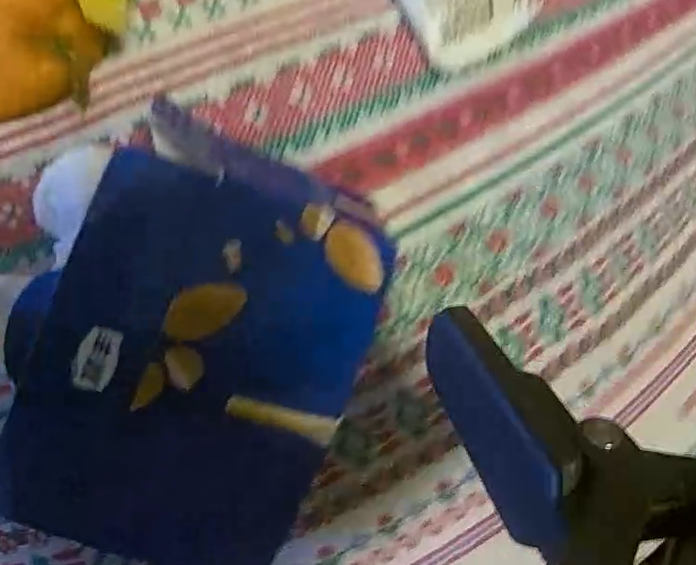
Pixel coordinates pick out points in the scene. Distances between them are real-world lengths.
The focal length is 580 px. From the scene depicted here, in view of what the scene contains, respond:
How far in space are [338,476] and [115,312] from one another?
0.079 m

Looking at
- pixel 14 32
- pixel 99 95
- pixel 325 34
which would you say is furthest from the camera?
pixel 325 34

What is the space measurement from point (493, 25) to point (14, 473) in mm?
181

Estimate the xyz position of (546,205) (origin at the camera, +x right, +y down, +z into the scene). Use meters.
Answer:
(0.064, -0.021, 0.177)

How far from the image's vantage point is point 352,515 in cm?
15.4

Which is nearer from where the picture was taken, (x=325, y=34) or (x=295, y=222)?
(x=295, y=222)

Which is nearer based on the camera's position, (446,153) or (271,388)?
(271,388)

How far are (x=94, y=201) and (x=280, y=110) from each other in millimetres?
67

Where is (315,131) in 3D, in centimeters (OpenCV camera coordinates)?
(-0.8, -4.1, 15.6)

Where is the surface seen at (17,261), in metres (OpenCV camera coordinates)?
(-0.081, -0.003, 0.128)

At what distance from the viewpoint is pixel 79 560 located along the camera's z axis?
5.02 inches

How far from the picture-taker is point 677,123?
0.202m

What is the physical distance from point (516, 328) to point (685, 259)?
85 mm

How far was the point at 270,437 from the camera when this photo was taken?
125mm

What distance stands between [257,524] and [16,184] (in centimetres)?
10.4

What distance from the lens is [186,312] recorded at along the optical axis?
11.4 cm

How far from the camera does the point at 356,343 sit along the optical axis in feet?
0.438

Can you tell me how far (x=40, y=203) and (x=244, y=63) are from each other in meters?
0.070

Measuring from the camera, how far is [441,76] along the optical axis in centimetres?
16.9

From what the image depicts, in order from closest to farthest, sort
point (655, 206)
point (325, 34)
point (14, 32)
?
point (14, 32), point (325, 34), point (655, 206)

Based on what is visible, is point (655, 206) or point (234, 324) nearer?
point (234, 324)

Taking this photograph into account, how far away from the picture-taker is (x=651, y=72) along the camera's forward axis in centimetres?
20.0

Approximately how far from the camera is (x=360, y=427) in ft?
0.512
